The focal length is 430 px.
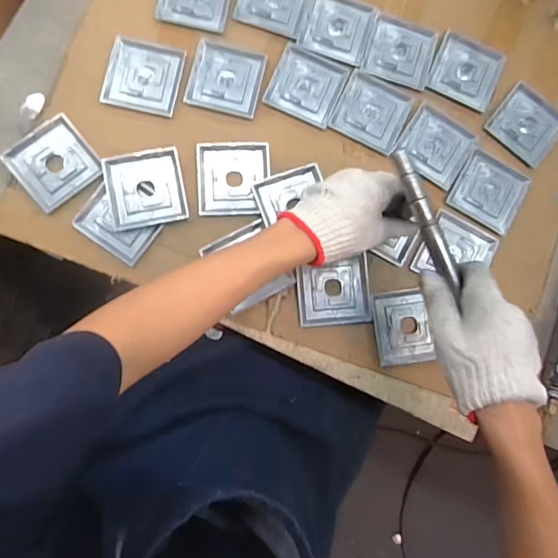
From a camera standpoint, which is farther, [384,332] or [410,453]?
[410,453]

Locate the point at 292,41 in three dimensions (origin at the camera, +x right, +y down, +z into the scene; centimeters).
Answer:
(1.7, -31.4, 55.2)

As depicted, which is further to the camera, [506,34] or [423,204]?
[506,34]

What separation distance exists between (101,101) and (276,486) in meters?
0.508

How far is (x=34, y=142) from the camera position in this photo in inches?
20.28

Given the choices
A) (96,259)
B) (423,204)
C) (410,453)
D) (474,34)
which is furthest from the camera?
(410,453)

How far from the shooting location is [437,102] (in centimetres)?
57.0

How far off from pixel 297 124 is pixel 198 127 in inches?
4.96

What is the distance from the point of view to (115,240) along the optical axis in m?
0.521

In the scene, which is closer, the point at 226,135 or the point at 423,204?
the point at 423,204

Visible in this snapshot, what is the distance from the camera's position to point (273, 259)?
0.414m

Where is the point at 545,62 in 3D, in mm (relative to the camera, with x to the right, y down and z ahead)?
(378, -308, 596)

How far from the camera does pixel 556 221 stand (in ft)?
1.914

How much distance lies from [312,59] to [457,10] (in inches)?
8.77

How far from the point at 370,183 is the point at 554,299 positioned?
1.040 ft

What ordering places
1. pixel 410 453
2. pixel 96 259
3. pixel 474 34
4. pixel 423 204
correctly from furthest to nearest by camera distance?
pixel 410 453
pixel 474 34
pixel 96 259
pixel 423 204

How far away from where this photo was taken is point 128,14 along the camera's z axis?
0.533 m

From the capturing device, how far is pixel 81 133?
51.8 centimetres

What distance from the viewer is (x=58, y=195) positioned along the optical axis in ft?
1.704

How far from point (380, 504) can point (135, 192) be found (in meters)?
1.128

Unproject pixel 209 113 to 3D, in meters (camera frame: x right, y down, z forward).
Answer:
(-0.089, -0.212, 0.538)

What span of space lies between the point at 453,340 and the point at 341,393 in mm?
257

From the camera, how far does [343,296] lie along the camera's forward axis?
53.9 centimetres
